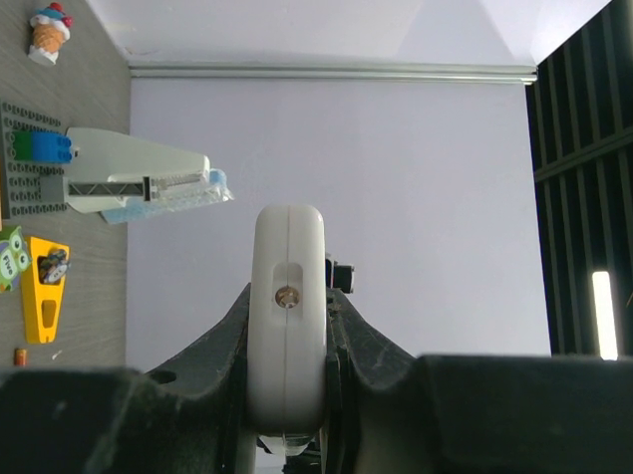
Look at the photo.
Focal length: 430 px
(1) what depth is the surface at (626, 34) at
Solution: 218.5 cm
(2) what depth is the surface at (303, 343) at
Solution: 9.2 cm
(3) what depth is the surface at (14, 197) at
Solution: 45.7 cm
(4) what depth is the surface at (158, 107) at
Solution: 95.0 cm
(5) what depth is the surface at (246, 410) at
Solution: 9.0 cm
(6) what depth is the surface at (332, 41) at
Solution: 90.3 cm
